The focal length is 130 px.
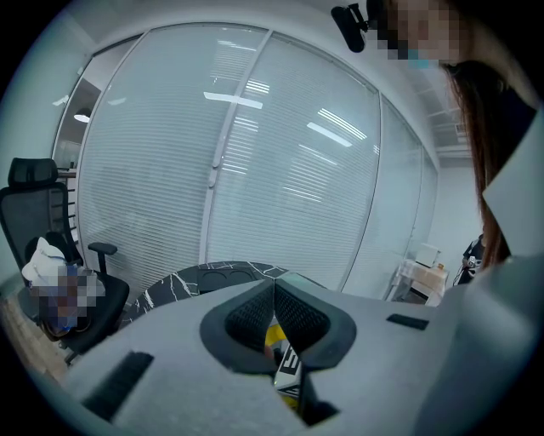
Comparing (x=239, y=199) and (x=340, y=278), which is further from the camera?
(x=340, y=278)

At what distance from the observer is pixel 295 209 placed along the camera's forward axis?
709mm

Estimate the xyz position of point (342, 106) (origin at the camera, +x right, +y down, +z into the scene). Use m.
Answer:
(0.481, -0.765, 0.652)

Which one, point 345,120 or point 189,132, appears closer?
point 189,132

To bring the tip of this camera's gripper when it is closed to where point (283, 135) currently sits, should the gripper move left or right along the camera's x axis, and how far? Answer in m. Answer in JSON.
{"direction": "right", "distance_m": 0.052}

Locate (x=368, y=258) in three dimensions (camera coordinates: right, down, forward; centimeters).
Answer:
(84.3, 36.4, 94.1)

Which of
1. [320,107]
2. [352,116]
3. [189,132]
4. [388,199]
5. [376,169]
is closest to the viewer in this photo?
[189,132]

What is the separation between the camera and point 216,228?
2.073 feet

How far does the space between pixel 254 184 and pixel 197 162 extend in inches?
12.15

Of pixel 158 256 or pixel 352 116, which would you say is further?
pixel 352 116

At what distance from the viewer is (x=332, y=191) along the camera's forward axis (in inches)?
29.22

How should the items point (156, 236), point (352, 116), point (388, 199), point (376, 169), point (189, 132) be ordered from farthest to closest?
point (388, 199)
point (376, 169)
point (352, 116)
point (156, 236)
point (189, 132)

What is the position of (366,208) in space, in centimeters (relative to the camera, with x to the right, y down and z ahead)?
(71.0, -6.6, 83.5)

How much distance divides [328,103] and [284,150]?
1.600 feet

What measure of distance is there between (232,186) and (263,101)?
503mm

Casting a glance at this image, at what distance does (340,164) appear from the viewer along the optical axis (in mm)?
723

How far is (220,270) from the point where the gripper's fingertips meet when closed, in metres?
0.394

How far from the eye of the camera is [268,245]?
714 mm

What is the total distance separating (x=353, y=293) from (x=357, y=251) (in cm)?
46.9

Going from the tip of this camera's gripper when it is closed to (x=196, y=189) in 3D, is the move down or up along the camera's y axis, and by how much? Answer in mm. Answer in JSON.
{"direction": "up", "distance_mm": 190}

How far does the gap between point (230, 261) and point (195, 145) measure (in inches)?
25.16

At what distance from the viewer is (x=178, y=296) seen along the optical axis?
327 millimetres

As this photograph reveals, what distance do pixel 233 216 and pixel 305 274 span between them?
0.604 metres

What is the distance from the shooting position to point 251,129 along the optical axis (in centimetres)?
57.8

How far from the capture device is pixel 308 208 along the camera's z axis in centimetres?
72.6

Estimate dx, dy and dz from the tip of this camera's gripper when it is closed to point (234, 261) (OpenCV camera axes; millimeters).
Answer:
(-222, 195, 575)

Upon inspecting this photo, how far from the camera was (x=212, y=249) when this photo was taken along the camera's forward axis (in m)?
0.649
